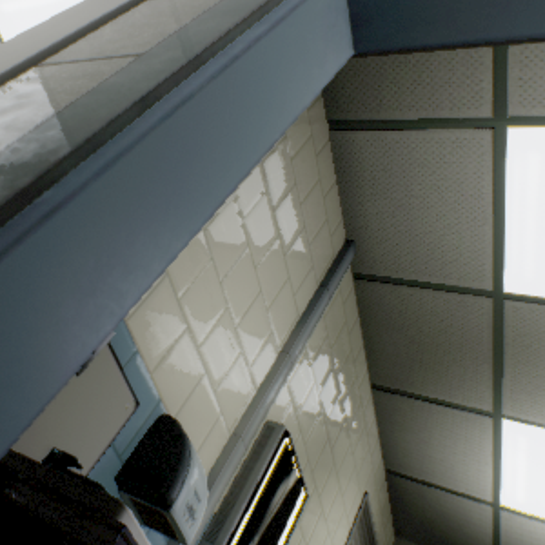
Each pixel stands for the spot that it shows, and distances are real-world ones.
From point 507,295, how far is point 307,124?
4.66 ft

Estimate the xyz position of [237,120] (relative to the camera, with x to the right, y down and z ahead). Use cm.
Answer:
(-7, -27, 100)

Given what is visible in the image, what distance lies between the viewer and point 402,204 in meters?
3.16

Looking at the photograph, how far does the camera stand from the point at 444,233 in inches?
125

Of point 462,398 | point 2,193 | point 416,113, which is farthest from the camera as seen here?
point 462,398

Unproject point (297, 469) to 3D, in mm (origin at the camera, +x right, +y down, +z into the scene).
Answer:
(100, 969, 2977)

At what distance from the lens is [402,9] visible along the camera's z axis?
1.33 metres

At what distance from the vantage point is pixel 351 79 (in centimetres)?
282

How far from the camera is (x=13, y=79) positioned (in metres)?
1.25

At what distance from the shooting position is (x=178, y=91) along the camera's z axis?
2.97 ft

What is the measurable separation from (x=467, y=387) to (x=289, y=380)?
55.0 inches

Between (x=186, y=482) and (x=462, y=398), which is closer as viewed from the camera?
(x=186, y=482)

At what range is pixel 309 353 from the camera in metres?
3.20

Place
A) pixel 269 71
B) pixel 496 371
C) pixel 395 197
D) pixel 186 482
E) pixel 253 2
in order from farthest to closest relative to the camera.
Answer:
pixel 496 371, pixel 395 197, pixel 186 482, pixel 253 2, pixel 269 71

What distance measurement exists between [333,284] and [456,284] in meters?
0.68

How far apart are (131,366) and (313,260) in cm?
144

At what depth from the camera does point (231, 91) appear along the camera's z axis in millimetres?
977

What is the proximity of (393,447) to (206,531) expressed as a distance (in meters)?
2.47

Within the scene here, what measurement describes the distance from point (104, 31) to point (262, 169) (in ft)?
3.77

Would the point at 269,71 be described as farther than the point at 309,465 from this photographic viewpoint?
No

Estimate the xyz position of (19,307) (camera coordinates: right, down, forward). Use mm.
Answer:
(-293, 40, 638)

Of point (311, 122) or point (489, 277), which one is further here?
point (489, 277)

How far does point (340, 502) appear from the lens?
157 inches
